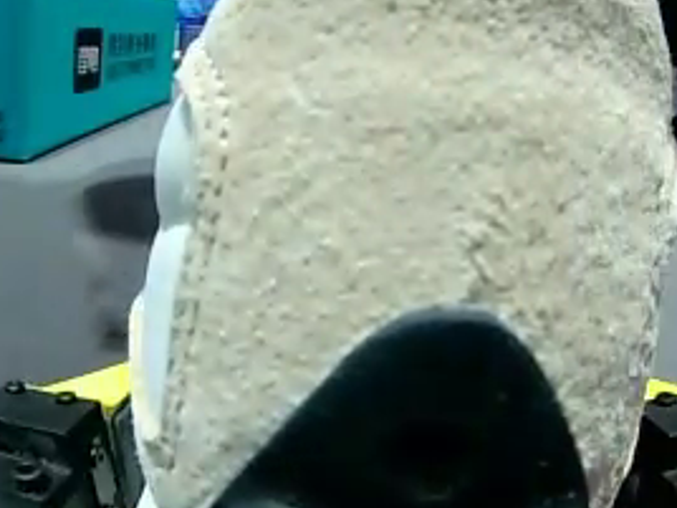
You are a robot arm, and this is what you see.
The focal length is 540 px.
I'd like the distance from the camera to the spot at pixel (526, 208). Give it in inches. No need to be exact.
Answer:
About 2 inches.
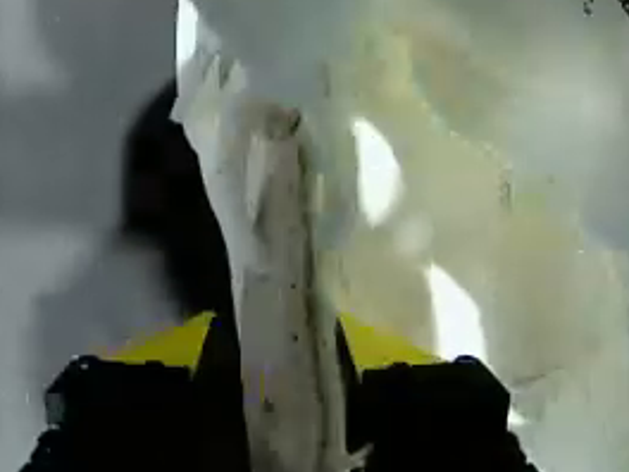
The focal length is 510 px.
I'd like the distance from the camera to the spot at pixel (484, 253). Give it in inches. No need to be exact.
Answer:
About 6 inches.
